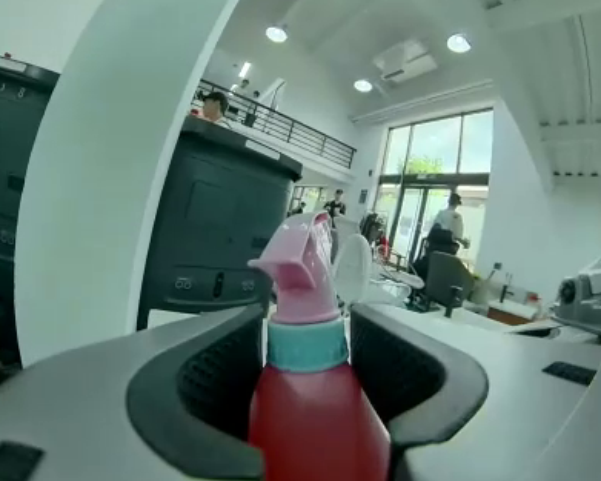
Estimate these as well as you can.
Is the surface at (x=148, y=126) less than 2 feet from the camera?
Yes
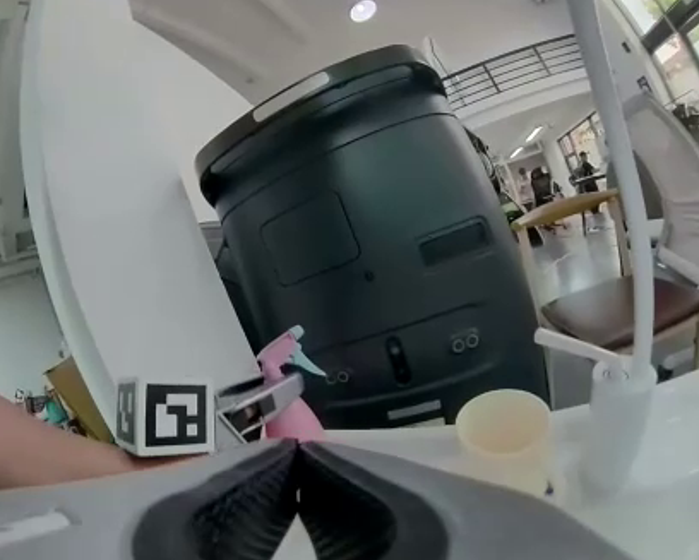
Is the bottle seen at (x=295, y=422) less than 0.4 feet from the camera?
No
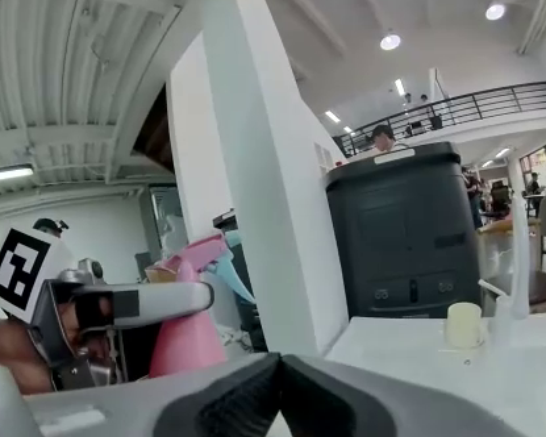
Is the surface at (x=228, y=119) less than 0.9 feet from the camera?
No
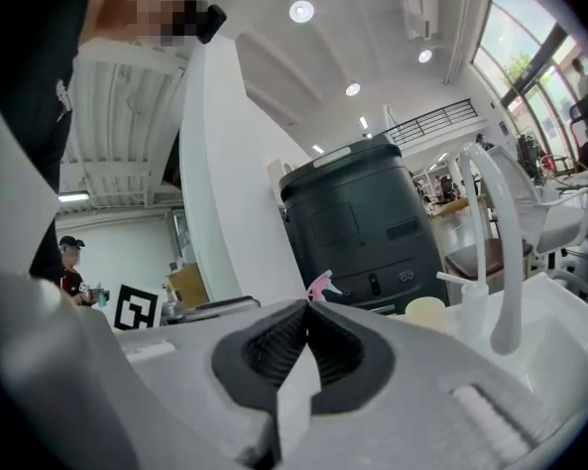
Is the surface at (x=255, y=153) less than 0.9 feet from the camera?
No
